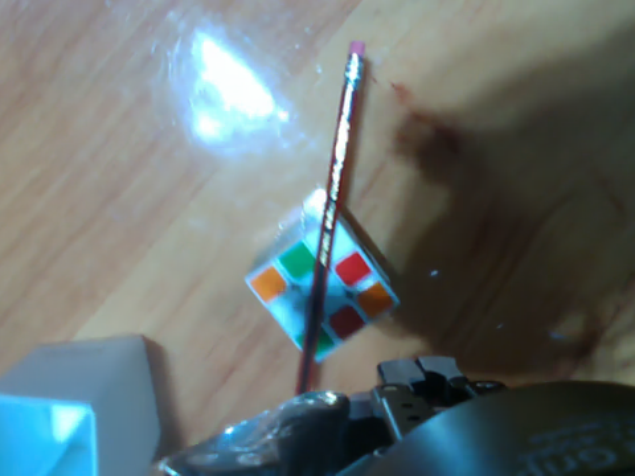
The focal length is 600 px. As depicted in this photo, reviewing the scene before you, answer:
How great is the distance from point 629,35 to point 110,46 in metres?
0.279

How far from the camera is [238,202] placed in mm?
340

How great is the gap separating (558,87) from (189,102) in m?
0.202

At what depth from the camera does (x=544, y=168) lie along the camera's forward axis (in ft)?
1.112

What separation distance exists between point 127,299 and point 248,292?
70 mm

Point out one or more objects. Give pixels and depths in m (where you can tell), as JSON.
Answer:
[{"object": "cube", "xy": [347, 283], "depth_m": 0.293}, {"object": "pen", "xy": [335, 185]}]

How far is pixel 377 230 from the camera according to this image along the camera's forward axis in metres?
0.344

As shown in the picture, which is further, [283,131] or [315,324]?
[283,131]

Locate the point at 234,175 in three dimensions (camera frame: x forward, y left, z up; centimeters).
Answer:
(33.7, 4.7, 3.5)

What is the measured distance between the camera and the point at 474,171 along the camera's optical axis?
33.8 centimetres

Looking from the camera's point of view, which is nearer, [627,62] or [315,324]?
[315,324]

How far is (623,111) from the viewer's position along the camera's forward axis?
334 millimetres

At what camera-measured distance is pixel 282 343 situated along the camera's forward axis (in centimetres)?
35.6

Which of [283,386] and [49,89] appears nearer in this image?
[49,89]

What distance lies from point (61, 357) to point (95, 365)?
0.032 metres

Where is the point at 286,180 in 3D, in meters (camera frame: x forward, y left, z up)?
(0.338, 0.018, 0.033)

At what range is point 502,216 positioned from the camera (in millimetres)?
344

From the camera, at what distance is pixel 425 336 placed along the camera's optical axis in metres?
0.357
